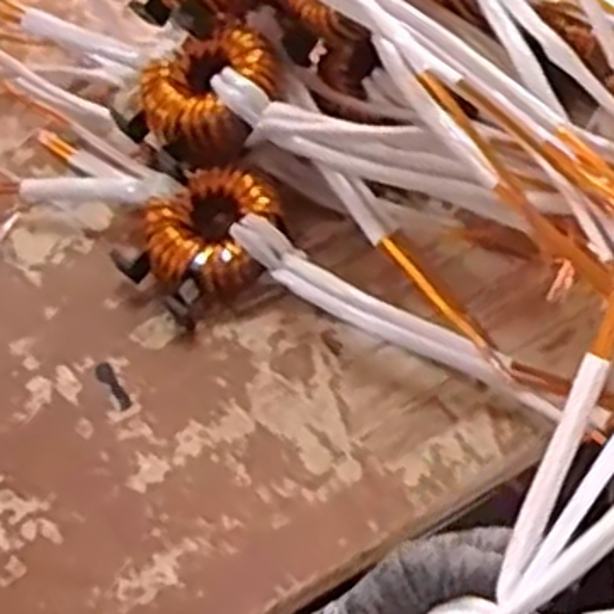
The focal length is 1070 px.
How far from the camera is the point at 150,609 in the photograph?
49.1 cm

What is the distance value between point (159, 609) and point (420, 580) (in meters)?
0.196

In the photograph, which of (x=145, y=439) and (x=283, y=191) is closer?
(x=145, y=439)

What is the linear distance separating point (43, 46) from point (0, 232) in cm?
15.7

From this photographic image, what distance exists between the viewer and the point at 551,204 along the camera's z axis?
1.716 ft

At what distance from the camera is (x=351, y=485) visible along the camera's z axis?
0.526 metres

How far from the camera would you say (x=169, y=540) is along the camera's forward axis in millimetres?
511

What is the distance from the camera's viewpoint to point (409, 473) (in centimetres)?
52.8

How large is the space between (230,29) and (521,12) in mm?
160

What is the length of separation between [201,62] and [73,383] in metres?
0.192

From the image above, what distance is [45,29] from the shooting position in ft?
2.043

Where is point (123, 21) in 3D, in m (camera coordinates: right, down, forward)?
(-0.132, -0.205, 0.756)

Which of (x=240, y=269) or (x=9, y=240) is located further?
(x=9, y=240)

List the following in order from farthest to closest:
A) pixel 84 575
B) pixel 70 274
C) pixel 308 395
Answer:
pixel 70 274 → pixel 308 395 → pixel 84 575

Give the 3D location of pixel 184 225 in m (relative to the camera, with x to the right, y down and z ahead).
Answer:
(-0.068, -0.045, 0.591)

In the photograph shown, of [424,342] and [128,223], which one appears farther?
[128,223]

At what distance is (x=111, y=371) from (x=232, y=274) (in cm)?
8.3

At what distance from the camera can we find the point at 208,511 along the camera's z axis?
20.43 inches

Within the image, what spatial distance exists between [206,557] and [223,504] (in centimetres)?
2.7

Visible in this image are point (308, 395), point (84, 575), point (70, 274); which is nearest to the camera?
point (84, 575)

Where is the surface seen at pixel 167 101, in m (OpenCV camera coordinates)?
(-0.076, -0.113, 0.580)

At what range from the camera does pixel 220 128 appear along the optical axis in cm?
58.2

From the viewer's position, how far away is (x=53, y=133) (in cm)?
68.7
